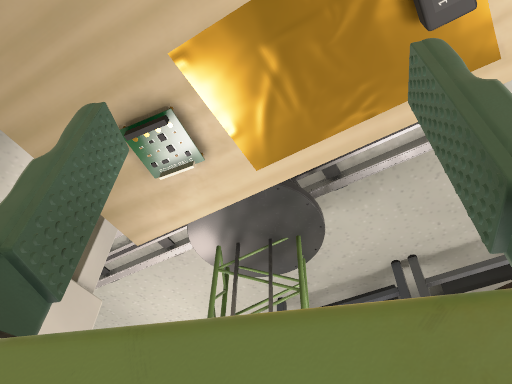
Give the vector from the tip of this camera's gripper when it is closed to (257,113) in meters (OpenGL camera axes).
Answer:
(0.002, 0.079, -0.424)

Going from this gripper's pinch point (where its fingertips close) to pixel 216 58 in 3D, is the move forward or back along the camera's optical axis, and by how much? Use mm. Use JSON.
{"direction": "forward", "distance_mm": 373}

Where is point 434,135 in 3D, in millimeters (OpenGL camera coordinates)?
(51, 16, -116)

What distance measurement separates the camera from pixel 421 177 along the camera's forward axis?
157.4 cm

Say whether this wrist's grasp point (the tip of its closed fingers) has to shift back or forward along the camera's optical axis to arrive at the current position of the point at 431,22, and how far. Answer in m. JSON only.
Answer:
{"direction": "forward", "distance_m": 0.304}

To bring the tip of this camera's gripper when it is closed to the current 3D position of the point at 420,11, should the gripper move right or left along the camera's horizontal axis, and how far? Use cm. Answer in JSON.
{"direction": "right", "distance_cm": 18.3}

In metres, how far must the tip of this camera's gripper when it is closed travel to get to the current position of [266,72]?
0.404

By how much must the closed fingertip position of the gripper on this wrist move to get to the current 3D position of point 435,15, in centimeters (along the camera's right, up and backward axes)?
(19.8, 16.2, -29.9)

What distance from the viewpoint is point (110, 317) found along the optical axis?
229.3 centimetres

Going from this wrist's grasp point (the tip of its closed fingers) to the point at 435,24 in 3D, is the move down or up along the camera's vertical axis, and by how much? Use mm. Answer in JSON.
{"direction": "up", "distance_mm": 155}

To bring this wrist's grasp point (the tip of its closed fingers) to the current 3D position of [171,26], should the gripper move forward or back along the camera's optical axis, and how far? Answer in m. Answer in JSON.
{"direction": "forward", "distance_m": 0.348}

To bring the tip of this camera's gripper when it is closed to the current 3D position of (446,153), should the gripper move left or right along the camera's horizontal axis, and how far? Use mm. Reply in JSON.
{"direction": "right", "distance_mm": 51}

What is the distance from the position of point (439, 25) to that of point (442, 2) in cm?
2.5

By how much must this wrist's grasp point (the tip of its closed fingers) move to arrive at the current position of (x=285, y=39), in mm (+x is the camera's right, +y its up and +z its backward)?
(37, 157, -354)

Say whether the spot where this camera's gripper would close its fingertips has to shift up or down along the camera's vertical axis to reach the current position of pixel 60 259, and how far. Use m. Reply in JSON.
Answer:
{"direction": "down", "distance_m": 0.050}

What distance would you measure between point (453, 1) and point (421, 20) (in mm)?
38

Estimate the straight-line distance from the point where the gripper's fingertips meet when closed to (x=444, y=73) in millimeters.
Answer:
62

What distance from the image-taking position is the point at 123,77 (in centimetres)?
53.6

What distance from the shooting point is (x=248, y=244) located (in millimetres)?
1467

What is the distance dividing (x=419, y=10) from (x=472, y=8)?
0.054 m
